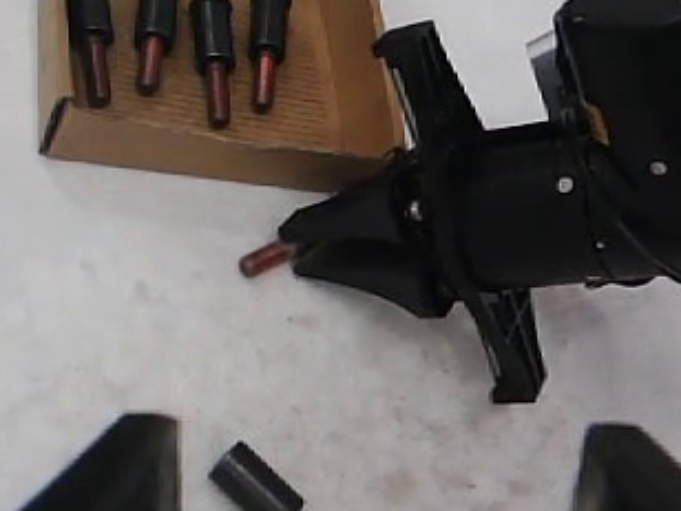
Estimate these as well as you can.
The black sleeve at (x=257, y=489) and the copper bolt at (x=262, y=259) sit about 4.0 inches from each other.
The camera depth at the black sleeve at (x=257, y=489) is 15.8 inches.
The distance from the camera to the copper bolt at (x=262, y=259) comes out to 18.1 inches.
